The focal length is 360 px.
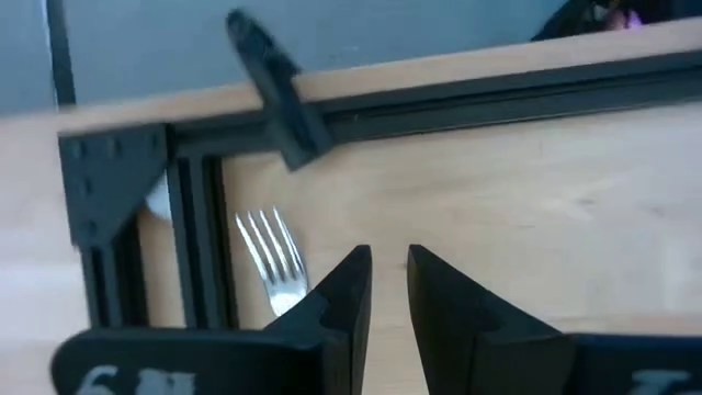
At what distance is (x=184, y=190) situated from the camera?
0.18 meters

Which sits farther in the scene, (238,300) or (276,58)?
(238,300)

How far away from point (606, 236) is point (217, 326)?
194 mm

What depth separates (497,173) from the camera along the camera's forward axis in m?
0.17

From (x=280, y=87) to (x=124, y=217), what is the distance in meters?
0.10

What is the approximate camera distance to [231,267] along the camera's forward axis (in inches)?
7.58

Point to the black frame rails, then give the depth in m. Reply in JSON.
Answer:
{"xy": [199, 252], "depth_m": 0.177}

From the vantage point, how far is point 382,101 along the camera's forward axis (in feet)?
0.52

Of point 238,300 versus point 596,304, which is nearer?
point 596,304

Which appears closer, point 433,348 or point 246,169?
point 433,348

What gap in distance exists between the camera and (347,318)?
63 mm

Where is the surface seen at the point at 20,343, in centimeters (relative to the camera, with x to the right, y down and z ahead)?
(-20.4, 8.8, 21.6)

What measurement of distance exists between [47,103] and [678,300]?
34.9cm

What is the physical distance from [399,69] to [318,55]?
1.71 inches

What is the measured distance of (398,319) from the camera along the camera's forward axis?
0.18 meters

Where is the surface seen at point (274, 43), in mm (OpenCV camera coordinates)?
(-36, -72, 162)

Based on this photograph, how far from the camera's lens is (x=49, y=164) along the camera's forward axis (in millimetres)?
206

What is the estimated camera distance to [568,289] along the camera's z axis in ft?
0.56
